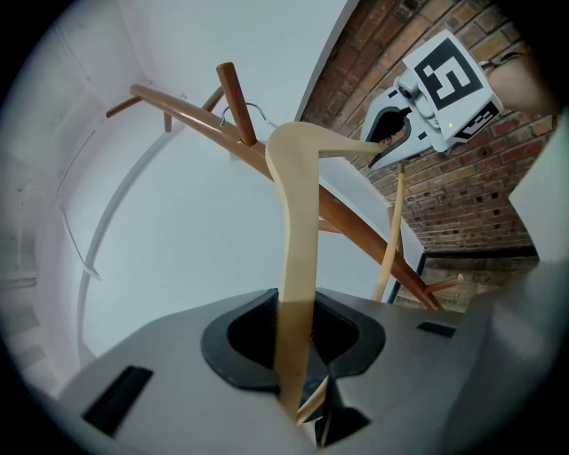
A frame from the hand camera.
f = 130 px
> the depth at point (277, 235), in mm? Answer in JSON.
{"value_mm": 688}
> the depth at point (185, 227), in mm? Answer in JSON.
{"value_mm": 586}
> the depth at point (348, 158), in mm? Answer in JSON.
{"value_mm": 654}
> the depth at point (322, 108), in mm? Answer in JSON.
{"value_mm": 487}
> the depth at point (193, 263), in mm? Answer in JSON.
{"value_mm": 576}
